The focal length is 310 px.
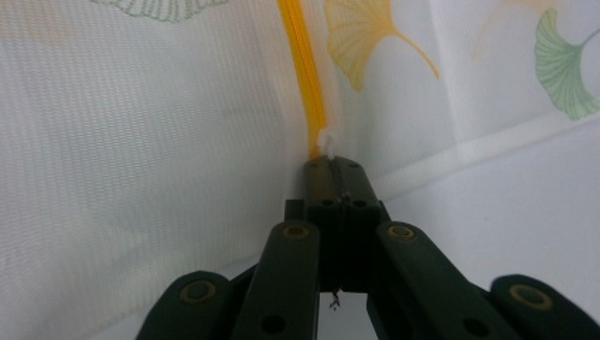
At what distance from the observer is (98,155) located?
10.0 centimetres

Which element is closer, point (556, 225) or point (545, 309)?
point (545, 309)

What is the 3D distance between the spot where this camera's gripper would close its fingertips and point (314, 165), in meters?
0.015

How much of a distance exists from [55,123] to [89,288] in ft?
0.183

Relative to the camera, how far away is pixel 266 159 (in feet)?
0.388

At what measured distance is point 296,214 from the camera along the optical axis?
0.085m

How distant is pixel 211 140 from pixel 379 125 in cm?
6.8

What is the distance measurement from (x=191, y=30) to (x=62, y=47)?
0.127ft

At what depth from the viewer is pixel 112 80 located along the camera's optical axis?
3.89 inches

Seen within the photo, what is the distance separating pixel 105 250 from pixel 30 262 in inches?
0.84

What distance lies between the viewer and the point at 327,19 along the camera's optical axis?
0.117 m

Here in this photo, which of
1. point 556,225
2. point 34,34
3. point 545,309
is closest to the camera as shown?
point 545,309

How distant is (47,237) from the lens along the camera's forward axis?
0.324 ft

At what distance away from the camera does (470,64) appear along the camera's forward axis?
0.138 m

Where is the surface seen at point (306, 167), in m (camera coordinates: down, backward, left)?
(-0.001, -0.099, -0.002)

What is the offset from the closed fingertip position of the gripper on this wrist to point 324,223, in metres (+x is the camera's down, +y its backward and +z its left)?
(0.007, 0.034, 0.002)

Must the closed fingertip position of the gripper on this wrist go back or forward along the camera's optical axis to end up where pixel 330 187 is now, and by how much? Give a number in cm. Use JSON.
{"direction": "back", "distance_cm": 2.7}

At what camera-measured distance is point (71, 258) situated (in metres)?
0.102

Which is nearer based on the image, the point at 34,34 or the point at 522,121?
the point at 34,34

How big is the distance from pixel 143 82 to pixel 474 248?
6.44 inches

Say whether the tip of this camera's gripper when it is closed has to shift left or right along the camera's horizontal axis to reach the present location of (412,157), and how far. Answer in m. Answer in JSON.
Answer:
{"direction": "right", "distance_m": 0.041}

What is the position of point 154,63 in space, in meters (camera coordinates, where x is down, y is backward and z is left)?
(-0.035, -0.102, 0.048)

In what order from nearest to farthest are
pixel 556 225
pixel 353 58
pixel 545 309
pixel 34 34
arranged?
pixel 545 309 → pixel 34 34 → pixel 353 58 → pixel 556 225

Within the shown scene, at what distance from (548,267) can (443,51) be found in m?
0.136

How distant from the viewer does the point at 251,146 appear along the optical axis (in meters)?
0.116

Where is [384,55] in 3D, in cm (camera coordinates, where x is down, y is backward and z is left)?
(-4.6, -12.5, -3.5)

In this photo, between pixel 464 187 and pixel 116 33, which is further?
pixel 464 187
